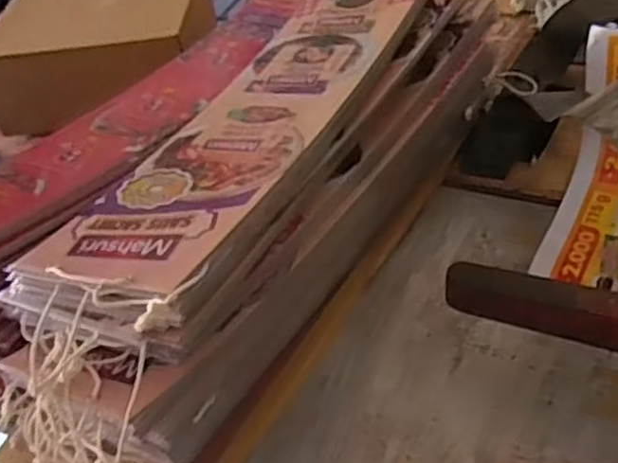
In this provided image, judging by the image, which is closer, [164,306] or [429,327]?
[164,306]

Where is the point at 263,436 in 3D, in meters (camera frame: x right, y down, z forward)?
(-0.031, 0.150, 0.496)

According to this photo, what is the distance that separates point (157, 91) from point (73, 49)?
0.23 metres

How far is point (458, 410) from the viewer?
0.49m

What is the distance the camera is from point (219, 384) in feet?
1.61

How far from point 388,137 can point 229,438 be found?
31.0cm

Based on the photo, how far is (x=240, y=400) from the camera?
515 mm

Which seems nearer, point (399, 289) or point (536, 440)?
point (536, 440)

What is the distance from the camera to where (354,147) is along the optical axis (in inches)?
24.32

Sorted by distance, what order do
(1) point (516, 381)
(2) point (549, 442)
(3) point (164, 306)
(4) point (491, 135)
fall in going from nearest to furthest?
(3) point (164, 306), (2) point (549, 442), (1) point (516, 381), (4) point (491, 135)

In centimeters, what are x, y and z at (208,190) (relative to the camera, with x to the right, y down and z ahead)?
(-7.0, -2.8, 50.3)

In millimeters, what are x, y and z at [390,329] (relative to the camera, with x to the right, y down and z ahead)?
(69, 83, 564)

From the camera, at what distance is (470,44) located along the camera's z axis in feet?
2.42

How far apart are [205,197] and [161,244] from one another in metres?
0.06

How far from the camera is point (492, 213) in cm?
67.6

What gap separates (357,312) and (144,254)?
0.21m

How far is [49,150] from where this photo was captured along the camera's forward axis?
2.194ft

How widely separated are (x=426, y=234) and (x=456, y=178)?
8.5cm

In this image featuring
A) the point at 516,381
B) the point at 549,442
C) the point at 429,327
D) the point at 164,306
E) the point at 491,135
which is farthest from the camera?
the point at 491,135

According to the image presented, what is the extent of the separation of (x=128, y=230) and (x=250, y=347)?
12.3 centimetres

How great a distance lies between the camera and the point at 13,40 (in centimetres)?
88.7

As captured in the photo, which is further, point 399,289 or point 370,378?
point 399,289

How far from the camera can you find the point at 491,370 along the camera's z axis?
515 millimetres
